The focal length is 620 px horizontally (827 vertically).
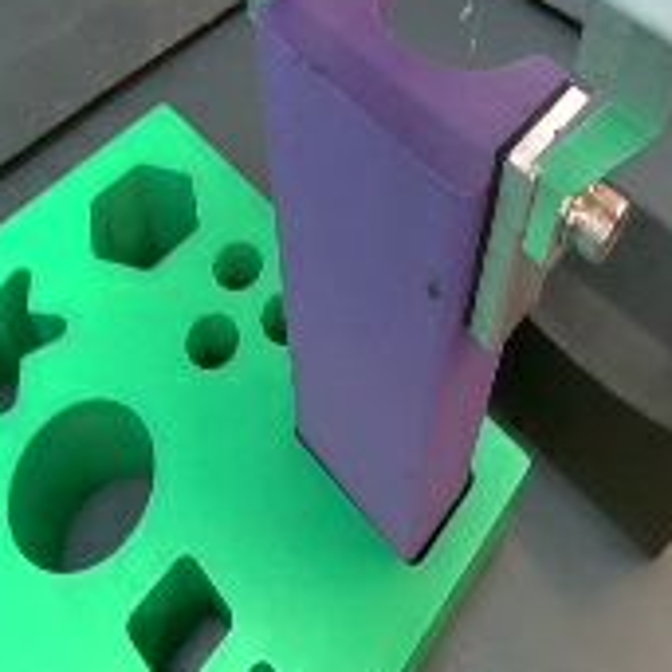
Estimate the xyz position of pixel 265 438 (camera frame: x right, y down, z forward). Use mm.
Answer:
(-26, 28, 229)

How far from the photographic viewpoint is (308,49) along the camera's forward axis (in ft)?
0.41

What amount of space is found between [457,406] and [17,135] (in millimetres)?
317

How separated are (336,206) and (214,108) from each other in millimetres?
276

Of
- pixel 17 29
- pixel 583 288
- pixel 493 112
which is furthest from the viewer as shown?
pixel 17 29

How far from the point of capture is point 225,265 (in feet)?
0.91

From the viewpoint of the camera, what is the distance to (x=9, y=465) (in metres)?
0.23

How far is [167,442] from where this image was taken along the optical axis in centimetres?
22.9

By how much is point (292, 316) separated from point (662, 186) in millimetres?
279

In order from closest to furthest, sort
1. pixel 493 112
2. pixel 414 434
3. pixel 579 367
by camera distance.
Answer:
pixel 493 112 < pixel 414 434 < pixel 579 367

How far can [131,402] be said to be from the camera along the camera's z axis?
236 mm

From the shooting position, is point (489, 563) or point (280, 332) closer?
point (489, 563)

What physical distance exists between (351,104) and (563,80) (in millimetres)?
41

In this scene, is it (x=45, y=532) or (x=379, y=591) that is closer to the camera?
(x=379, y=591)

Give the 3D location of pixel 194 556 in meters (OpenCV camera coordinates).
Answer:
(-0.048, 0.056, 0.209)

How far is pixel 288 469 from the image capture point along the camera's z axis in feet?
0.73

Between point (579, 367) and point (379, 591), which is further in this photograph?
point (579, 367)

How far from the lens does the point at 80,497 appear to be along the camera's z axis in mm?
262

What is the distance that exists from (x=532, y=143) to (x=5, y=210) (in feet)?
1.08

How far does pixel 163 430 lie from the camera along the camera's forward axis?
23.1cm

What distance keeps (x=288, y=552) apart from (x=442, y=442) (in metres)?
0.07

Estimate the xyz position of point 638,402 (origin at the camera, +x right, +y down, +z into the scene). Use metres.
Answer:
(0.112, 0.019, 0.223)

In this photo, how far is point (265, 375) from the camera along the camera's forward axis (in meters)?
0.24
